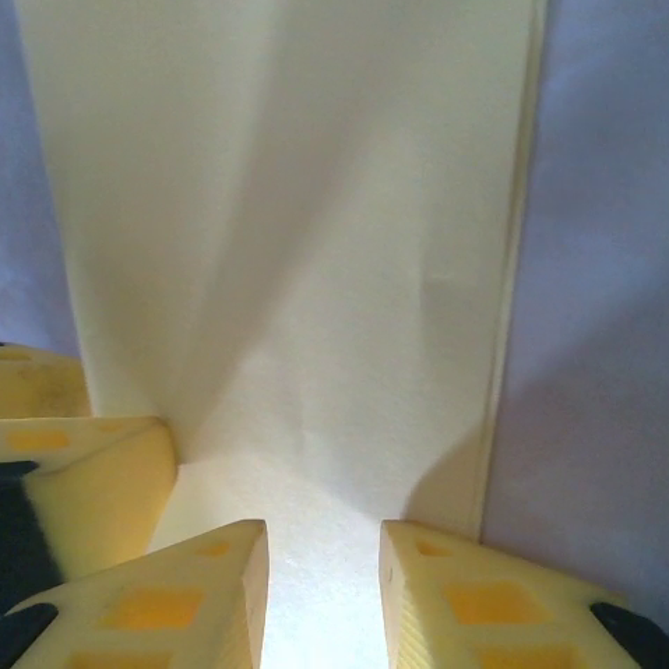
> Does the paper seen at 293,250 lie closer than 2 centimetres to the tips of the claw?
no
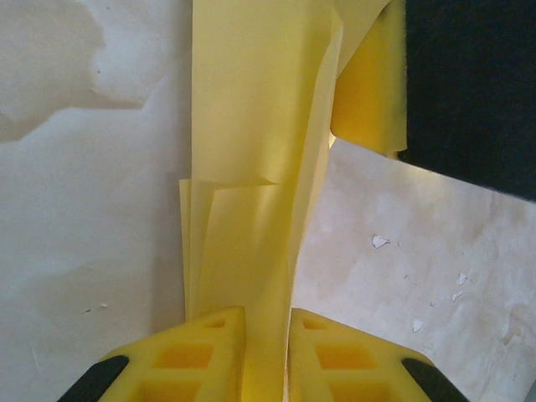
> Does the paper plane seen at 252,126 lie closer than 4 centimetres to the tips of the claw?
no
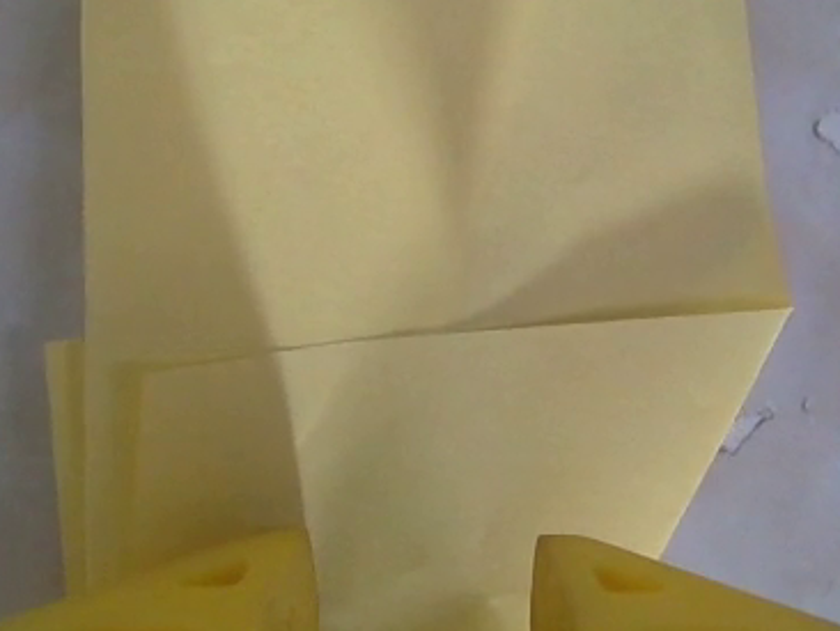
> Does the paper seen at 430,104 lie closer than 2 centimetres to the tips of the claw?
no
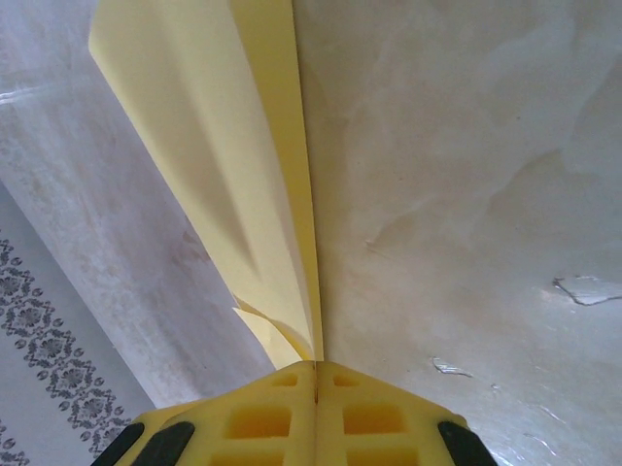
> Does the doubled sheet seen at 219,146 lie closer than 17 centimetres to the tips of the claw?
yes
